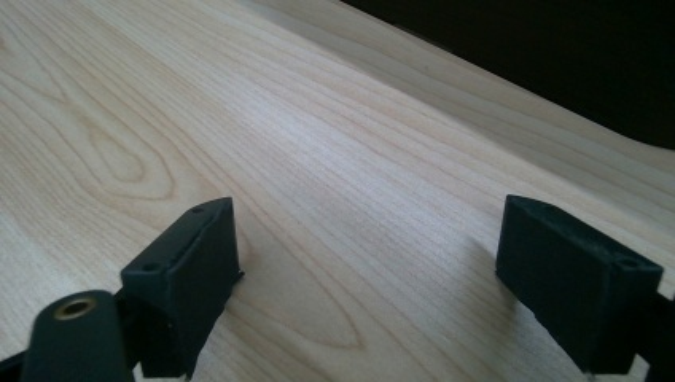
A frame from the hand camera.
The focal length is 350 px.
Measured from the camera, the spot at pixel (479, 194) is 11.4 centimeters away.
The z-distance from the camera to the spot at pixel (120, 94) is 13.8 centimeters.
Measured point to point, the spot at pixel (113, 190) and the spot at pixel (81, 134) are 3.1 centimeters apart.
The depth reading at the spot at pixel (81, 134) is 12.8 centimeters.
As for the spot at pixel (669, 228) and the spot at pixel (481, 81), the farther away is the spot at pixel (481, 81).
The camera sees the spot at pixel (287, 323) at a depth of 9.6 centimeters.
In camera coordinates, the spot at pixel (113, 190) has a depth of 11.7 centimeters.
